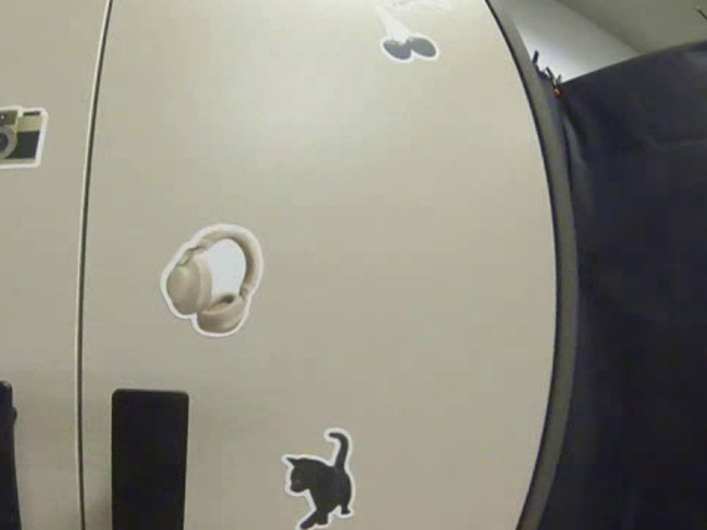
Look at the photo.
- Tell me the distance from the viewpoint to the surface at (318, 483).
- Roughly 26.5 centimetres.
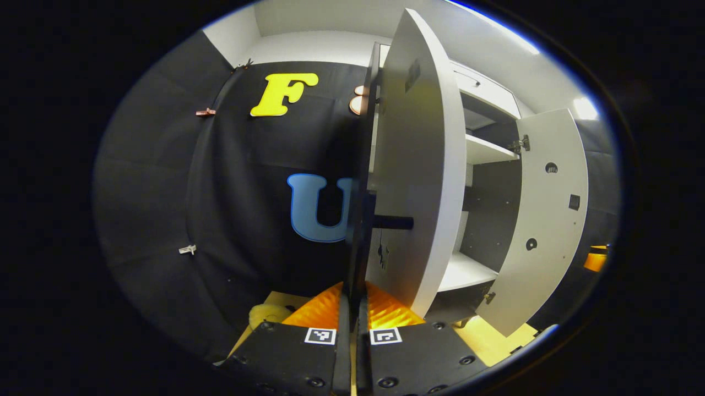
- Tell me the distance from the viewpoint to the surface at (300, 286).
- Roughly 67.0 centimetres.
